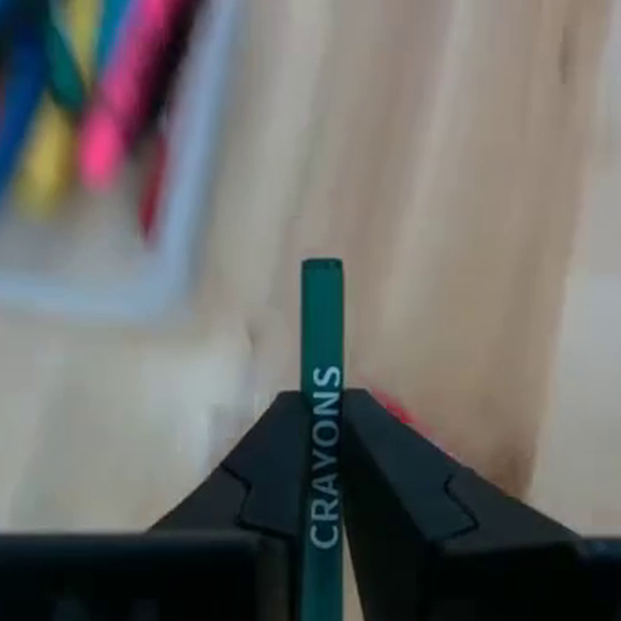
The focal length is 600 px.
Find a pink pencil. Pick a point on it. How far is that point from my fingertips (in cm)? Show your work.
Where the fingertips would meet: pixel (328, 423), depth ≈ 11.0 cm
Pink pencil: pixel (136, 77), depth ≈ 16.1 cm
Ahead = object depth - fingertip depth = 16.1 - 11.0 = 5.1 cm
Right of the fingertips ≈ -4.7 cm
Down from the fingertips ≈ -8.5 cm
Straight-line distance = sqrt(ahead^2 + right^2 + down^2) = sqrt(5.1^2 + (-4.7)^2 + (-8.5)^2) = 11.0 cm
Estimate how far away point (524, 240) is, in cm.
16.1
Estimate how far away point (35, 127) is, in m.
0.161
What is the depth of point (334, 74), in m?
0.179
